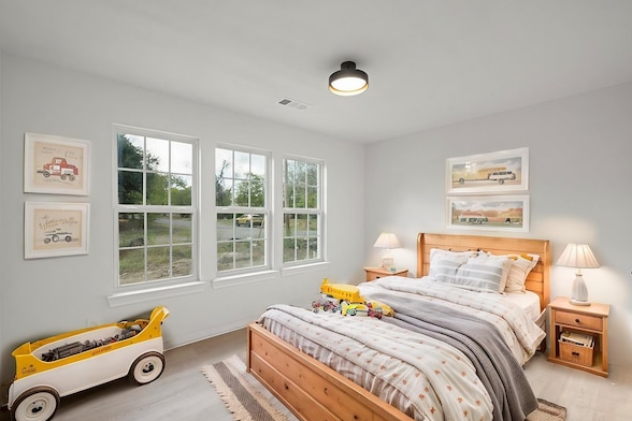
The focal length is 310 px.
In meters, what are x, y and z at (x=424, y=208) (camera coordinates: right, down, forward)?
(1.52, -0.02, 4.23)

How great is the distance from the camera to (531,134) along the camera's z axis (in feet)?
10.8

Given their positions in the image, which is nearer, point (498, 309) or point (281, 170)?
point (498, 309)

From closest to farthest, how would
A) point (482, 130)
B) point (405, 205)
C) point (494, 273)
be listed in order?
point (494, 273) → point (482, 130) → point (405, 205)

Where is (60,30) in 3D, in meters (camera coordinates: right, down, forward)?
(-1.69, -1.19, 2.10)

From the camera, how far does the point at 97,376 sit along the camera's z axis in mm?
2346

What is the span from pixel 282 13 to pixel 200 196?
6.98 feet

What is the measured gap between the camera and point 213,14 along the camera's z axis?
1903 millimetres

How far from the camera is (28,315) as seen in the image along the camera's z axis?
96.0 inches

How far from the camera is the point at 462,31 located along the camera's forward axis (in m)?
2.00

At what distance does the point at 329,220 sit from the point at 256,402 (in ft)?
9.10

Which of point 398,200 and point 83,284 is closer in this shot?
point 83,284

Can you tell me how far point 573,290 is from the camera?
9.28 ft

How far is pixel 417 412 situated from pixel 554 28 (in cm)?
243

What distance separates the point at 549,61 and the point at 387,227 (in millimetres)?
2853

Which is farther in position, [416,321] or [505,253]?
[505,253]

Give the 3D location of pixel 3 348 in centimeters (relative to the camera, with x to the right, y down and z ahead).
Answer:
(-230, 102, 232)

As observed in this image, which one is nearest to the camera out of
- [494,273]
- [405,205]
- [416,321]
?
[416,321]

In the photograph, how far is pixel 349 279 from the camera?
16.1ft

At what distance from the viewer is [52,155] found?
2.53 m

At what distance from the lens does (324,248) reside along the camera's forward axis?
4.64 m

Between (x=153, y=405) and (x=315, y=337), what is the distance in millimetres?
1315

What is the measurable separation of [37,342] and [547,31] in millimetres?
4276
